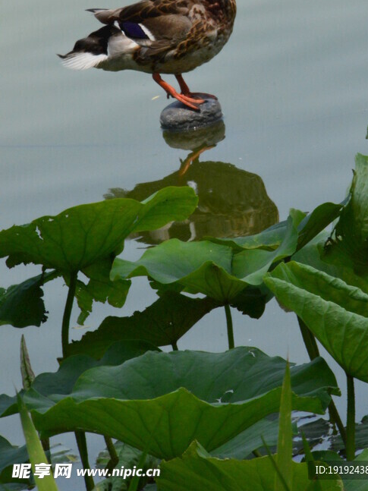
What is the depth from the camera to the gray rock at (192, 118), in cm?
1337.5
